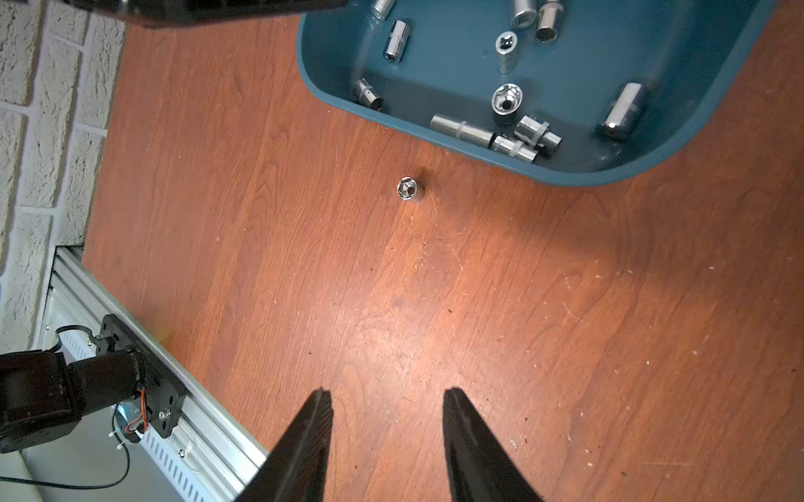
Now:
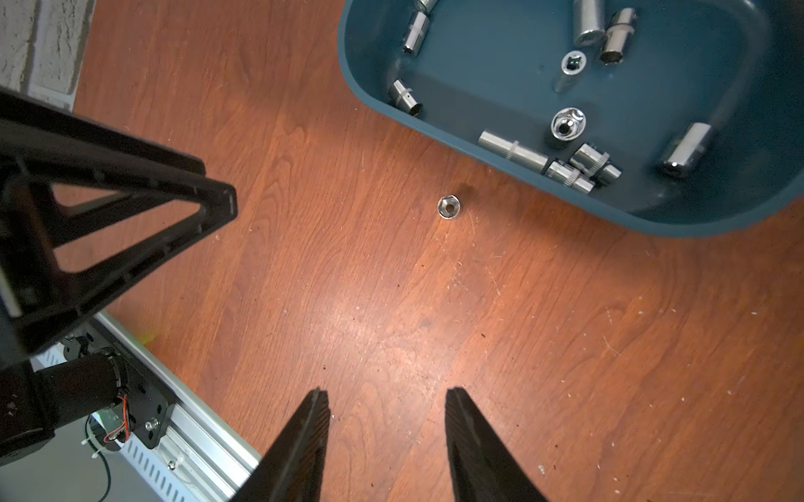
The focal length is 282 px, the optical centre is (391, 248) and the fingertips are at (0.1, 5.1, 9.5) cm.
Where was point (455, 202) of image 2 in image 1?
[413, 184]
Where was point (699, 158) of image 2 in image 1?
[634, 117]
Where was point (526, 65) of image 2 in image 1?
[472, 52]
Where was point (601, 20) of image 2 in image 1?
[533, 2]
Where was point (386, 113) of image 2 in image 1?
[348, 109]
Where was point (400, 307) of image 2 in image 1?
[374, 289]
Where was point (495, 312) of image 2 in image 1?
[459, 287]
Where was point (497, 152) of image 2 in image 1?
[447, 133]
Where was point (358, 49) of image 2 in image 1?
[316, 55]
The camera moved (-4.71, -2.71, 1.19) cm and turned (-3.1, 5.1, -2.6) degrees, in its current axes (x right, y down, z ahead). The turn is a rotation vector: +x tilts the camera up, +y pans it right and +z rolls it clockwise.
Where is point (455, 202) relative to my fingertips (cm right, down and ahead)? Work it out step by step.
Same point in image 1: (413, 184)
Lens distortion: small
With the camera's turn undone = (413, 184) rotated by (3.1, -5.1, 2.6) degrees = (391, 168)
Parallax in x = 391 - 455 = -64 px
Pixels from centre = 391 - 391 = 0 px
Depth = (focal length * move right - pixels from centre * move ahead) / parallax = (282 * (-4.71) - 0 * 1.19) / (-64) = (-1328.22 - 0) / (-64) = -1328.22 / (-64) = 20.8 cm
Right of the camera ≈ 4.7 cm
Down from the camera ≈ -3.2 cm
From the fingertips = (right, down, depth) - fingertips = (4.7, -3.2, 20.8) - (0.1, 5.1, 9.5) = (4.6, -8.3, 11.3) cm
Between the fingers? no
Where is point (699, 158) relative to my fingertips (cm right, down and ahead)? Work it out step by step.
Same point in image 1: (634, 117)
Lens distortion: small
With the camera's turn undone = (634, 117) rotated by (3.1, -5.1, 2.6) degrees = (604, 118)
Parallax in x = 604 - 699 = -95 px
Pixels from centre = 604 - 391 = 213 px
Depth = (focal length * move right - pixels from centre * move ahead) / parallax = (282 * (-4.71) - 213 * 1.19) / (-95) = (-1328.22 - 253.47) / (-95) = -1581.69 / (-95) = 16.6 cm
Right of the camera ≈ 18.2 cm
Down from the camera ≈ -4.9 cm
From the fingertips = (right, down, depth) - fingertips = (18.2, -4.9, 16.6) - (0.1, 5.1, 9.5) = (18.1, -10.0, 7.1) cm
Between the fingers? no
